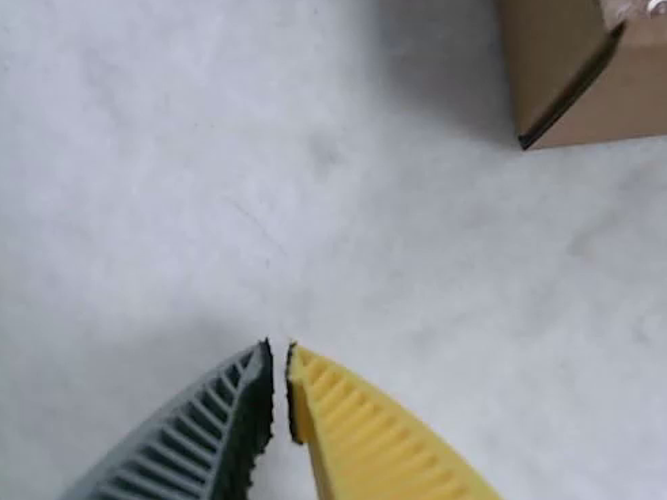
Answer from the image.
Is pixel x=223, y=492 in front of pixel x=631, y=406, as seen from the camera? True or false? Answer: True
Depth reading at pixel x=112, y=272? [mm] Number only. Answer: 162
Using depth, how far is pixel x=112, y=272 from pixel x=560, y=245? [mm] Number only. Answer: 117
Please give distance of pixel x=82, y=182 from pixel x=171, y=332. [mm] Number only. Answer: 48
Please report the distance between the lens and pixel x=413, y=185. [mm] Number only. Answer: 162
